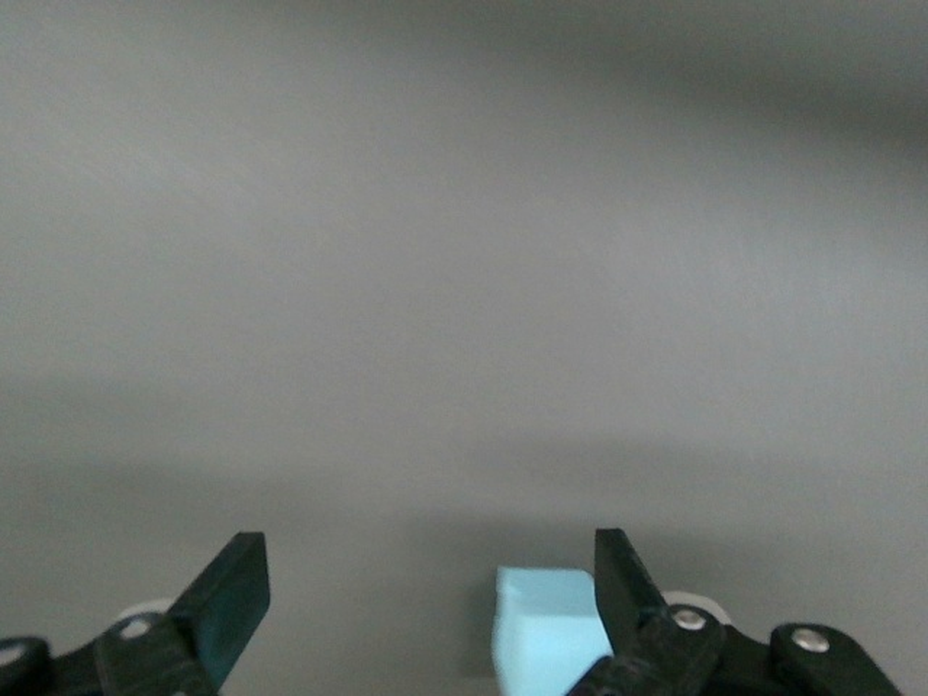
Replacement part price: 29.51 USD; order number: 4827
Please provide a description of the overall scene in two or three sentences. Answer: Two black gripper fingers with metallic fasteners extend into view from the bottom of the photo. A pale blue block sits beside the inner side of the right finger. The rest of the view is a plain grey surface with soft shadows across it.
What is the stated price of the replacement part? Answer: 29.51 USD
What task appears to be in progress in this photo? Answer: Apparently grasping or placing an object
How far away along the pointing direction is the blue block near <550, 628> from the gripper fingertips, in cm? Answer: 14.2 centimeters
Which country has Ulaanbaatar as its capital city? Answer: Mongolia
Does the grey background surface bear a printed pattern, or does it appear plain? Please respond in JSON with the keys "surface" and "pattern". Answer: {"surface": "grey background", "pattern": "plain"}
